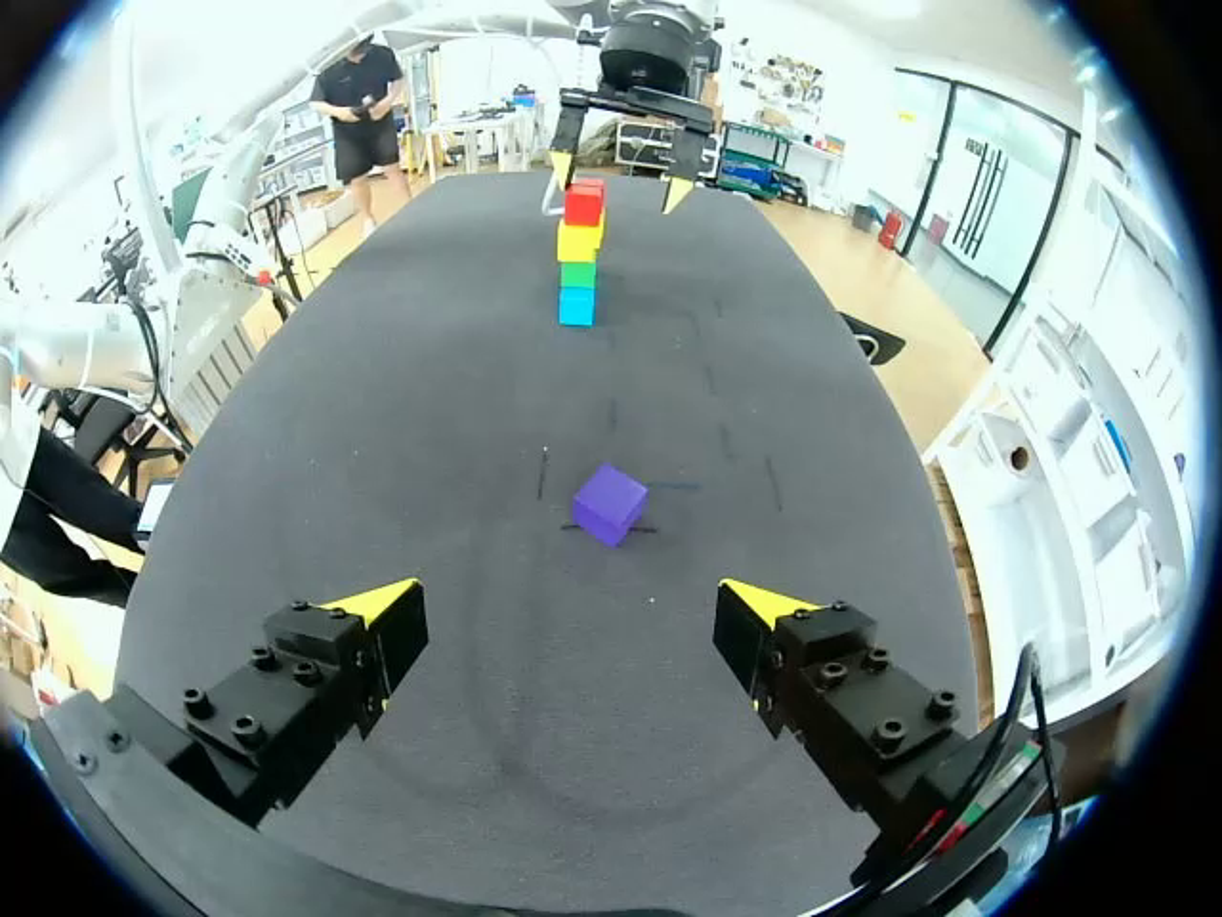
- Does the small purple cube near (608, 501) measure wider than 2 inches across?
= nope
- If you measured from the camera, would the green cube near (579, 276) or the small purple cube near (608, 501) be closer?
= small purple cube
